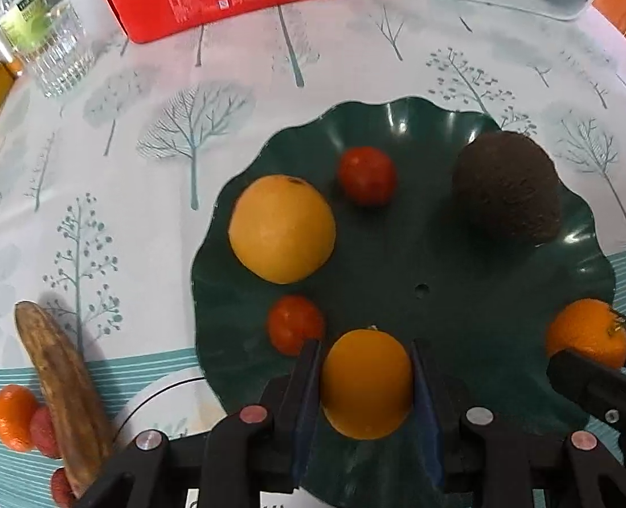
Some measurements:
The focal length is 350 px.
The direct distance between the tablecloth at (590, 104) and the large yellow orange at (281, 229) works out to 32.5cm.
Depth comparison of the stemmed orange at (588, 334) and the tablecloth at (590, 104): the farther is the tablecloth.
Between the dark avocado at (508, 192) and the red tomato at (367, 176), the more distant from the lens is the red tomato.
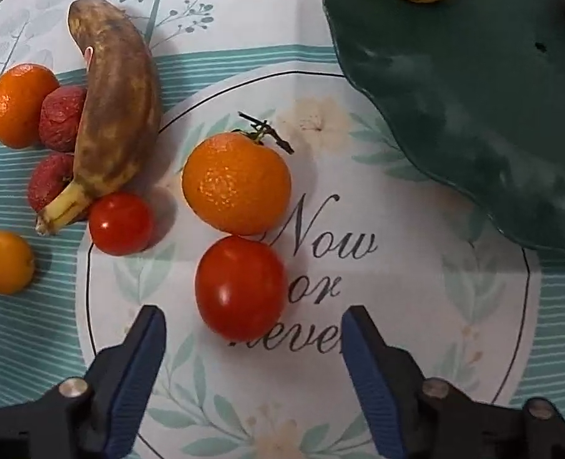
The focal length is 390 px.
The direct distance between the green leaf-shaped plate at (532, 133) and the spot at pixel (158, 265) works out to 18.0cm.
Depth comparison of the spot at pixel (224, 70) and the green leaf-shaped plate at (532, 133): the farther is the spot at pixel (224, 70).
